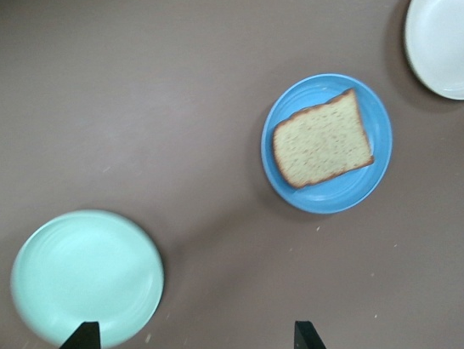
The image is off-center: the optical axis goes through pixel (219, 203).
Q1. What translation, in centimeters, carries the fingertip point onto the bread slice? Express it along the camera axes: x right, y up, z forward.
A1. (15.6, 14.6, 30.3)

